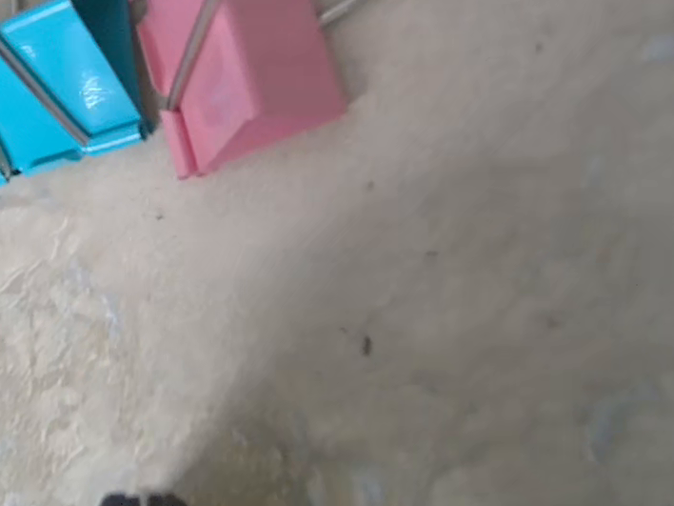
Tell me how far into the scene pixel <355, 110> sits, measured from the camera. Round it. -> Close to 5 inches.
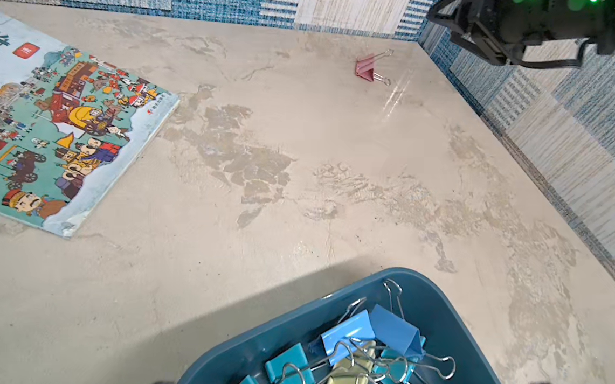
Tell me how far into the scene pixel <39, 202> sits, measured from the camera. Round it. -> Close to 13 inches.
